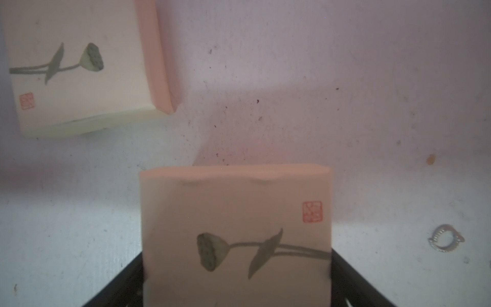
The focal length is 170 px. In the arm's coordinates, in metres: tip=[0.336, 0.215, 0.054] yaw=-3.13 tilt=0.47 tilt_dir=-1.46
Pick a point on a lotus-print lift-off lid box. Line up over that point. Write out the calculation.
Lotus-print lift-off lid box: at (229, 250)
Spot straight below the gripper: (239, 251)
Gap right in the image ≈ -0.004 m
Gap up in the image ≈ 0.008 m
Image right, in the arm's axes = (cos(yaw), sin(yaw)) = (cos(-3.13), sin(-3.13)) = (-1.000, -0.012)
Image up, in the arm's axes = (-sin(yaw), cos(yaw)) = (0.012, -1.000)
Move = gap right × image right + gap up × image up = -0.004 × (-1.000, -0.012) + 0.008 × (0.012, -1.000) = (0.004, -0.008) m
Goal = tip + move = (0.336, 0.215) + (0.004, -0.008) = (0.340, 0.207) m
Length of the move = √(0.004² + (-0.008)²) = 0.009 m
Already lined up (within 0.02 m)? 0.009 < 0.02, so yes
